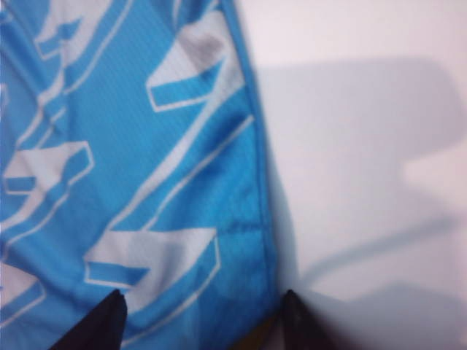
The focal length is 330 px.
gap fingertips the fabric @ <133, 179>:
7 centimeters
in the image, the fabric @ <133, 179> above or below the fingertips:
above
